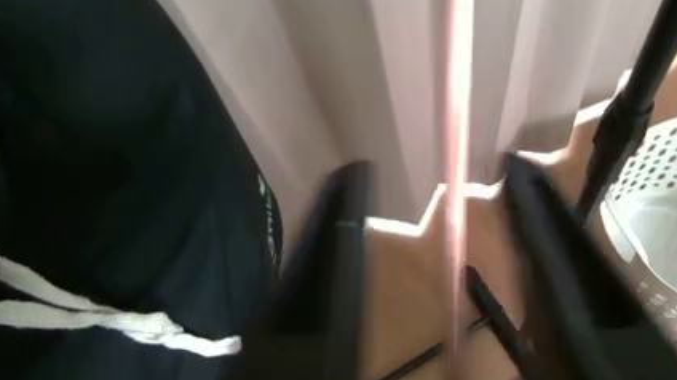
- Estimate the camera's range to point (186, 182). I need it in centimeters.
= 28.0
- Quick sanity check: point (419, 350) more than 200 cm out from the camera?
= No.
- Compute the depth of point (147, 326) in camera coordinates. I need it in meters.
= 0.283
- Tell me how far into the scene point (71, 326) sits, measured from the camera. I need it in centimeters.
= 25.2
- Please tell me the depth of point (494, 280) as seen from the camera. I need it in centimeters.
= 111.7
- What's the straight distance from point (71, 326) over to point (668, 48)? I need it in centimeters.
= 35.2
